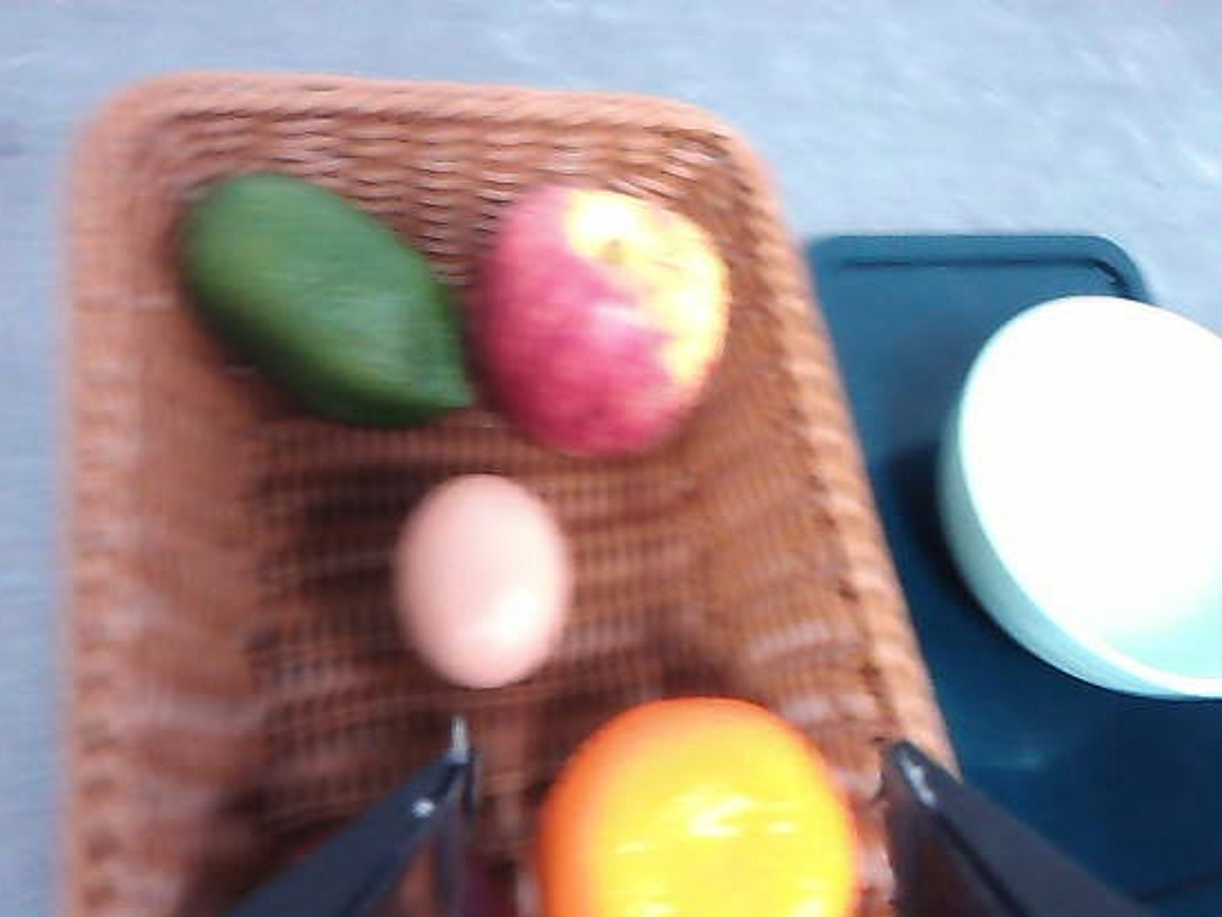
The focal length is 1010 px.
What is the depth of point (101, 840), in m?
0.202
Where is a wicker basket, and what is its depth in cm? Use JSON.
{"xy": [150, 735], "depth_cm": 21.8}
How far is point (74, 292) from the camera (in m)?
0.245
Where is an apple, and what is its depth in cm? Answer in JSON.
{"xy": [604, 314], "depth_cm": 26.6}
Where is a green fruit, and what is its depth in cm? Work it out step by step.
Pixel: (323, 299)
Edges: (273, 378), (385, 228)
Size in pixels = √((385 − 273)² + (378 − 228)²) = 187 px
Actual size ≈ 5.1 cm
Depth = focal length × actual size ÷ size in pixels = 1010 × 5.1 ÷ 187 = 27.5 cm
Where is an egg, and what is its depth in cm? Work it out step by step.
Pixel: (481, 577)
Edges: (471, 477), (494, 685)
Size in pixels = √((494 − 471)² + (685 − 477)²) = 209 px
Actual size ≈ 5.6 cm
Depth = focal length × actual size ÷ size in pixels = 1010 × 5.6 ÷ 209 = 27.1 cm
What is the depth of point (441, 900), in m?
0.112
